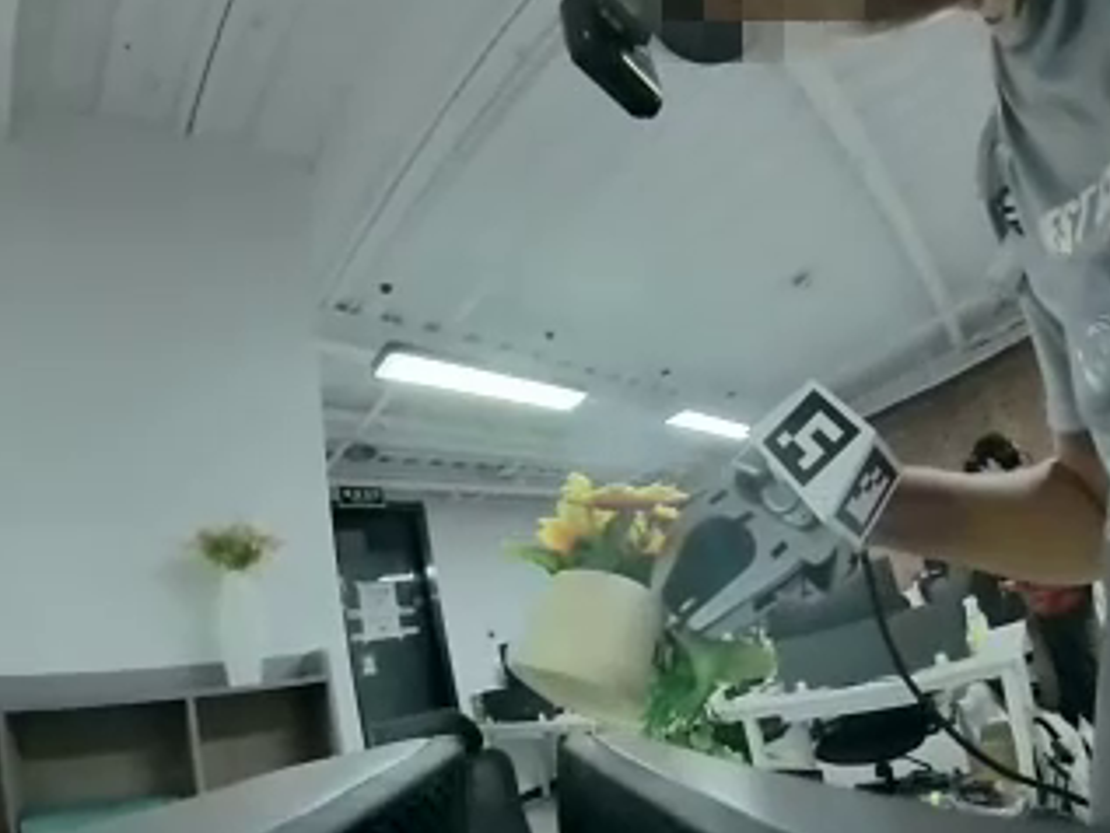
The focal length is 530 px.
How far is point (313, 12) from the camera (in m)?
0.869
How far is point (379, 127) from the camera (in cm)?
118.0
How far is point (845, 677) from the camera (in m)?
1.725
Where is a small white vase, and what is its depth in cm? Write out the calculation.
Pixel: (590, 631)
Edge pixels: (526, 627), (652, 659)
Span in the image = √((652 - 526)² + (659 - 627)²) = 130 px
Real span ≈ 8.5 cm
Depth = focal length × real span / span in the image = 530 × 8.5 / 130 = 34.7 cm
